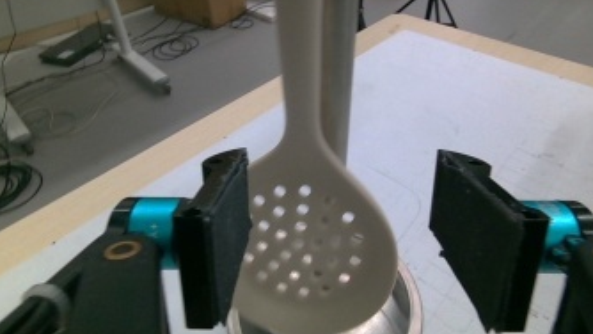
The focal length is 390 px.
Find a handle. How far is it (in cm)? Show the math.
Pixel: (304, 32)
Edges: (279, 46), (320, 46)
Size in the image = 320 - 279 = 41 px
Real size: about 1.5 cm
Distance from the camera = focal length * real size / size in the image = 390 * 1.5 / 41 = 14.3 cm
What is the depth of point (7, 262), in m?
0.331
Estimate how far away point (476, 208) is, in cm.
8.2
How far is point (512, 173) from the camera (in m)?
0.400
